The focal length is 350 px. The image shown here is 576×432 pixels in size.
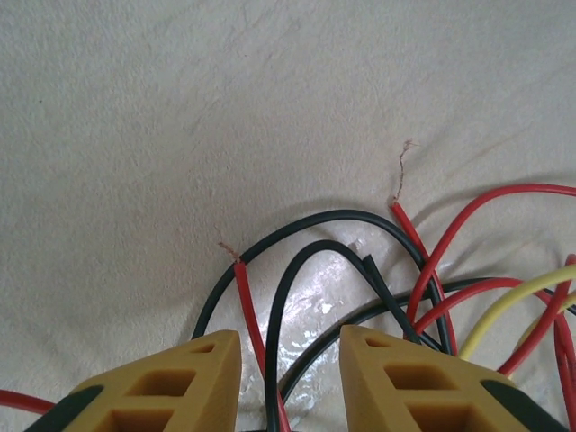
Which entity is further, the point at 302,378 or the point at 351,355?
the point at 302,378

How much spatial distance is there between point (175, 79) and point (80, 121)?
2.7 centimetres

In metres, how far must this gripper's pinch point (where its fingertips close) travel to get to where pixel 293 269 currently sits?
0.025

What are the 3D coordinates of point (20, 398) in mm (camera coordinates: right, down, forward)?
(-76, 53, 100)

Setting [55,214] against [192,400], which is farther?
[55,214]

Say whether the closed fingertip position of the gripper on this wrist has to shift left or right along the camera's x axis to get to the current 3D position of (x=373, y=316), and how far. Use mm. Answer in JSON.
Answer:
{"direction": "right", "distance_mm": 31}

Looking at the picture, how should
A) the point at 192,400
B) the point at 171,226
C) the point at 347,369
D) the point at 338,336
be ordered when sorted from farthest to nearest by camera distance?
the point at 338,336, the point at 171,226, the point at 347,369, the point at 192,400

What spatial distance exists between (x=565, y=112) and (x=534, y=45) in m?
0.029

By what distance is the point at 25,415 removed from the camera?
10.3 cm

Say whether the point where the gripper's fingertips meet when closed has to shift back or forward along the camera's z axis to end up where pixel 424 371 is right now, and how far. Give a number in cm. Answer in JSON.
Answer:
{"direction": "back", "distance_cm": 2.4}

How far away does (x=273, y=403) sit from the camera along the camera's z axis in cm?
11.0

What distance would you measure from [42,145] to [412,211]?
0.113 m

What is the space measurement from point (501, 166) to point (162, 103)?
118 mm

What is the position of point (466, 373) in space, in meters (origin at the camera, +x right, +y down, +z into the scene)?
(0.034, 0.030, 0.065)

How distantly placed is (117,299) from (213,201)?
4.0cm

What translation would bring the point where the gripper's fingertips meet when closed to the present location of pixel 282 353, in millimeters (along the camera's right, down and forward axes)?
(-2, 14, 27)

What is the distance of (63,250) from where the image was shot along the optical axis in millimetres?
96

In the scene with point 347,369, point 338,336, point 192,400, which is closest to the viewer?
point 192,400

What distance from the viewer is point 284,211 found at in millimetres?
110

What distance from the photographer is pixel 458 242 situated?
5.10 inches

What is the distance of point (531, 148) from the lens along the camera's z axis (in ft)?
0.423

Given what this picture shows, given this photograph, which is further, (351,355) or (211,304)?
(211,304)

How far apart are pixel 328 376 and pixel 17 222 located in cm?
11.0

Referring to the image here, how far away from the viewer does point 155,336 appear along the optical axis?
10.8 cm

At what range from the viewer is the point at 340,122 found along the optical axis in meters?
0.108

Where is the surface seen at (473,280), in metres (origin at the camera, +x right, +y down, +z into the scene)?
(0.073, 0.026, 0.133)

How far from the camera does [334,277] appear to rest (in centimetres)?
11.9
